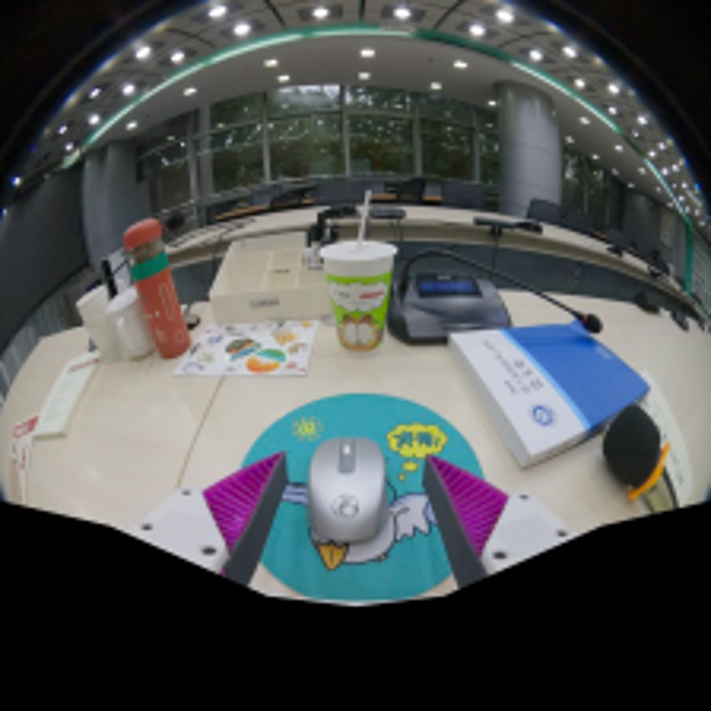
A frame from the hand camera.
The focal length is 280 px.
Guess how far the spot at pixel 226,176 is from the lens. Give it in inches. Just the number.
149.7
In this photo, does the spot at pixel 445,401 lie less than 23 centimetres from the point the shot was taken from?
no
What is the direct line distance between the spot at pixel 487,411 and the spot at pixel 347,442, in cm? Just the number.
16.1
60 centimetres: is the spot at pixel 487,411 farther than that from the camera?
no
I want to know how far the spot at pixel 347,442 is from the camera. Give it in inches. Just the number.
8.5
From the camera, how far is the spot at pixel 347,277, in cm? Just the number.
29.9
